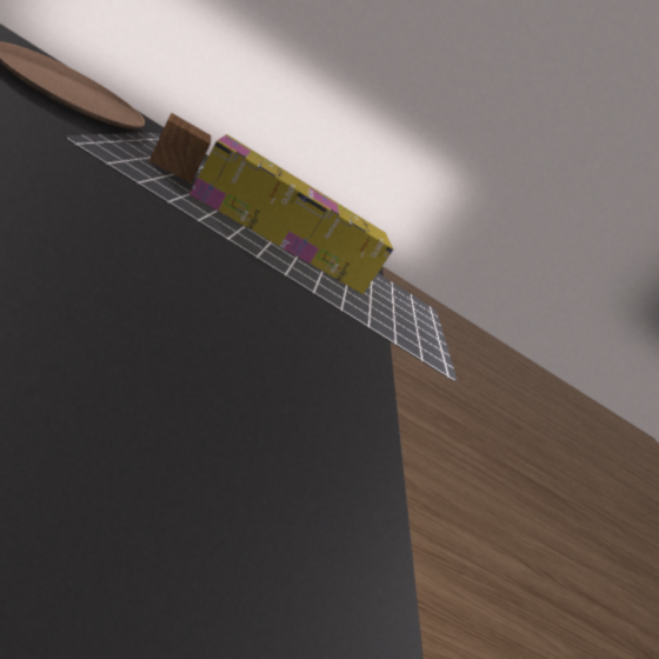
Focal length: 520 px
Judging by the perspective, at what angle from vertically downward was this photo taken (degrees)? 69
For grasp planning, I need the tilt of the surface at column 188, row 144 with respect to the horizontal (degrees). 90
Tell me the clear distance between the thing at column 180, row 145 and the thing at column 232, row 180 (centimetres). 0.8
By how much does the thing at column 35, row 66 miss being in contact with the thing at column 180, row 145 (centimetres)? 3.1
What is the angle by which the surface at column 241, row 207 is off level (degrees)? 90
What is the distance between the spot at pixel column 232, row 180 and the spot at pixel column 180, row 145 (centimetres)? 7.9
